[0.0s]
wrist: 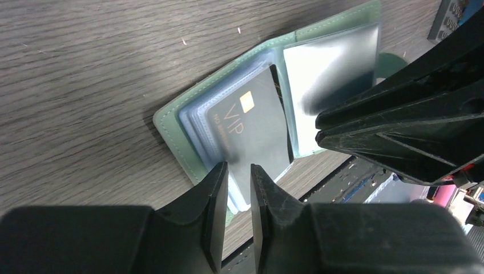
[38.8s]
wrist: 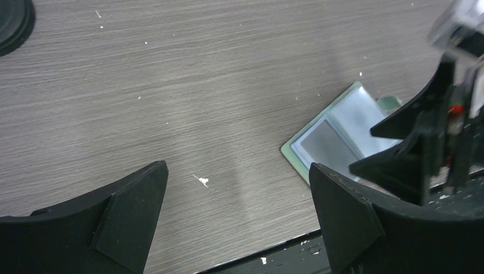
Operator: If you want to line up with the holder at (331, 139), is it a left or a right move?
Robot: Right.
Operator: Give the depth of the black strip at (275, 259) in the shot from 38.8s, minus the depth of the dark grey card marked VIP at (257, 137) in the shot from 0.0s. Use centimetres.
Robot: 14.0 centimeters.
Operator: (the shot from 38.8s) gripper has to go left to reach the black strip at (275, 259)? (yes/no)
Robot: No.
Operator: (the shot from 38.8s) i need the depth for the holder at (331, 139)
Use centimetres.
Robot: 32.3 centimeters.
